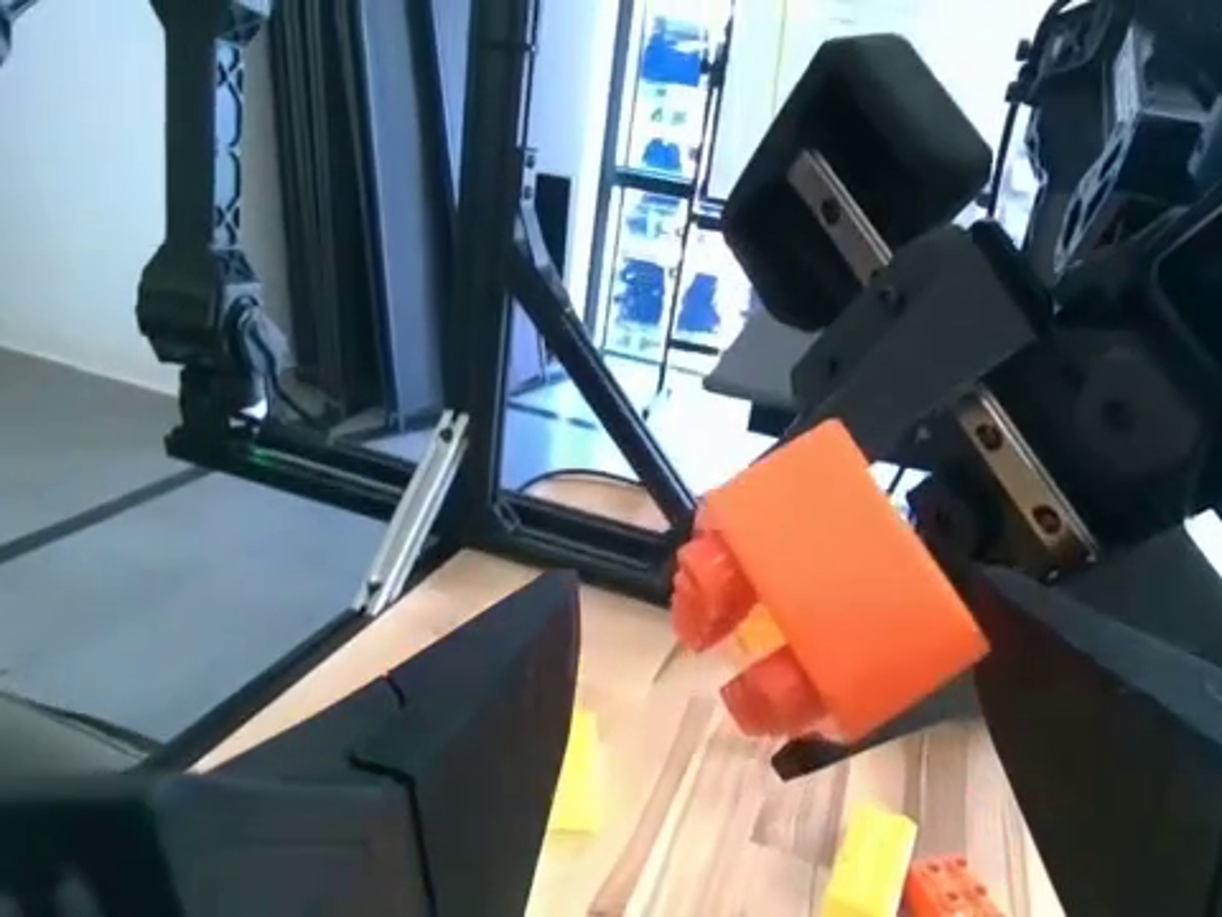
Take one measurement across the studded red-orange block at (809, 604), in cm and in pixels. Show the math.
Physical span ≈ 3.3 cm
Edge pixels: (728, 484), (889, 720)
Span in pixels = √((889 - 728)² + (720 - 484)²) = 286 px
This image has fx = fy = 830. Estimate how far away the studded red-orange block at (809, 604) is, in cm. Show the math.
Depth = focal length · physical span / span in pixels = 830 · 3.3 / 286 = 9.6 cm
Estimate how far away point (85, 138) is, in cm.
261.1
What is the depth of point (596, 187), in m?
3.361
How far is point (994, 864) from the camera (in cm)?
43.0
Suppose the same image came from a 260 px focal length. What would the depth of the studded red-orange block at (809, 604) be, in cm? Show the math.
Depth = focal length · physical span / span in pixels = 260 · 3.3 / 286 = 3.0 cm
